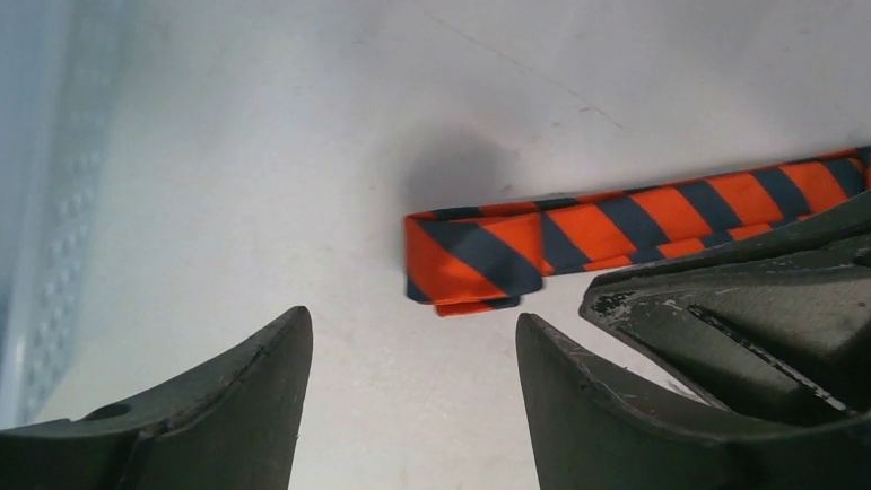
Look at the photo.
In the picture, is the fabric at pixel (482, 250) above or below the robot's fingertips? Above
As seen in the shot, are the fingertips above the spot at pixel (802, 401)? Yep
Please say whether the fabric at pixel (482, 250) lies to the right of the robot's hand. Yep
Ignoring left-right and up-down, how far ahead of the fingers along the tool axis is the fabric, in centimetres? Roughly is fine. Approx. 6cm
